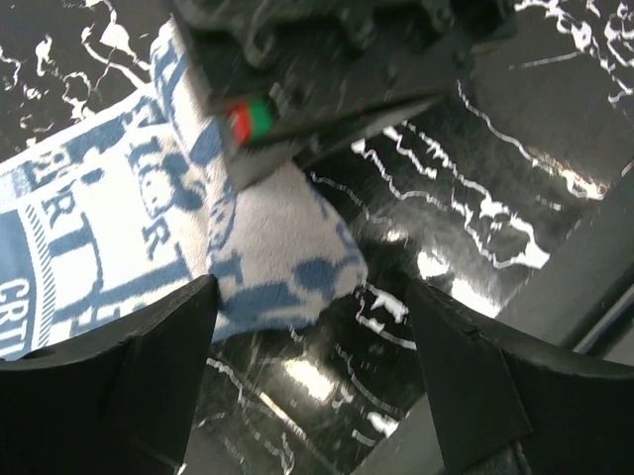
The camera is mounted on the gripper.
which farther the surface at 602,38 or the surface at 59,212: the surface at 59,212
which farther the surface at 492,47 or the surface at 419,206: the surface at 419,206
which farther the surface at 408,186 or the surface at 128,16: the surface at 128,16
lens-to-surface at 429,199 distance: 18 cm
